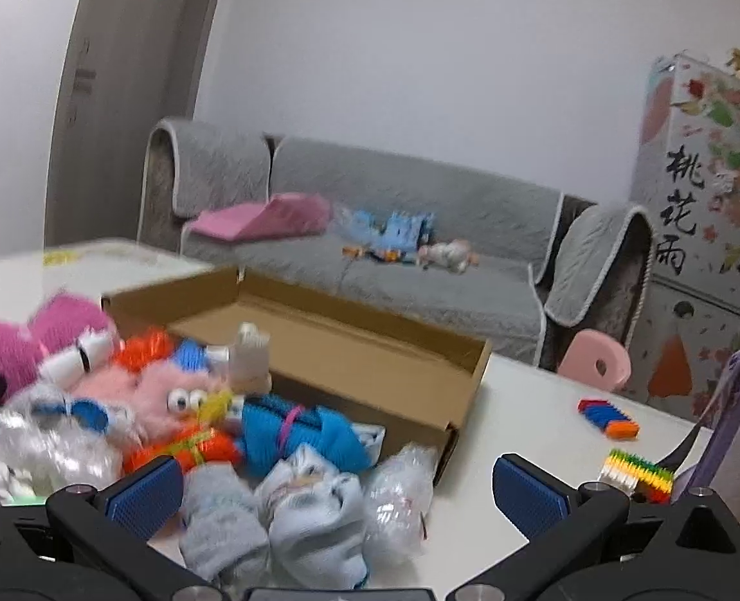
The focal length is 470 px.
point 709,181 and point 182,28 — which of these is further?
point 182,28

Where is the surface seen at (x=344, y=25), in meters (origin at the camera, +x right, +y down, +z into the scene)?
(-0.093, -1.219, 1.873)

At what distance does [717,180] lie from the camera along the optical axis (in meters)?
1.098

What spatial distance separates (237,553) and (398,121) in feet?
6.269

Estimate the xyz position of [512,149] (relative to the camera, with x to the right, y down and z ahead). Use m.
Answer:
(0.552, -0.592, 1.754)

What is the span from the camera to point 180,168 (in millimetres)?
1441

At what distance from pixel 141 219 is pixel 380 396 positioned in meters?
1.494

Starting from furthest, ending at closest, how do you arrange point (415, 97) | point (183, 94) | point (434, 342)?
1. point (183, 94)
2. point (415, 97)
3. point (434, 342)

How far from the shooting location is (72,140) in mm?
1603

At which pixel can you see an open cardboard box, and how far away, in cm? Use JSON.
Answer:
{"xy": [341, 340], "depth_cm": 50.7}

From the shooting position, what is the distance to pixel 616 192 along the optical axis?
1.646 metres

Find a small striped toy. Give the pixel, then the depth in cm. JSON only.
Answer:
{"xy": [607, 415], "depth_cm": 45.0}

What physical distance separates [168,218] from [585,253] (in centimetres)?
128.5

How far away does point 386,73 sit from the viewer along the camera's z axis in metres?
1.860

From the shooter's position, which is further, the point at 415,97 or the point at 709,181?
the point at 415,97

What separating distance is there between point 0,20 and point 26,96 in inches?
12.61

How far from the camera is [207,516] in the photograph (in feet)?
0.605

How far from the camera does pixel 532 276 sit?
5.124 ft

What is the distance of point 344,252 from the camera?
4.697ft

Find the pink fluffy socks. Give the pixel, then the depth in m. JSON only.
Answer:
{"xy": [13, 353], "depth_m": 0.245}
